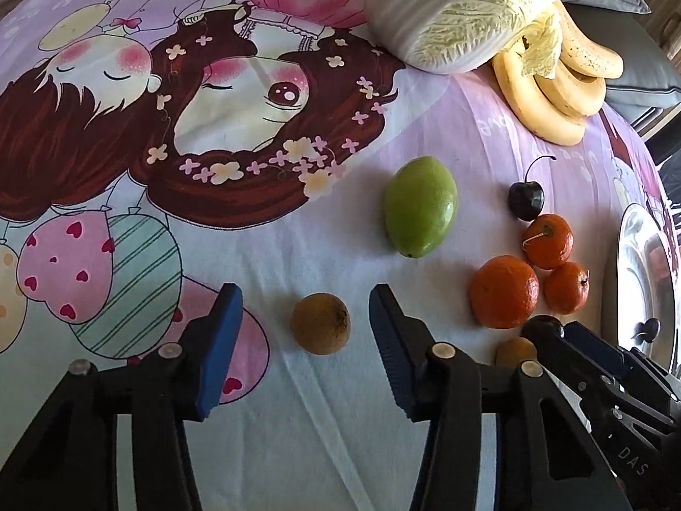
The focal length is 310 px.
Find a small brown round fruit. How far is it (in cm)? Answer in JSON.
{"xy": [320, 320], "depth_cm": 12.0}
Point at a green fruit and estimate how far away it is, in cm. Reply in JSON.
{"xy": [422, 195], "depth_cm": 14.1}
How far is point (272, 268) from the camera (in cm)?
14.3
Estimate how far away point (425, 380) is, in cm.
7.0
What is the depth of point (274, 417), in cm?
11.6
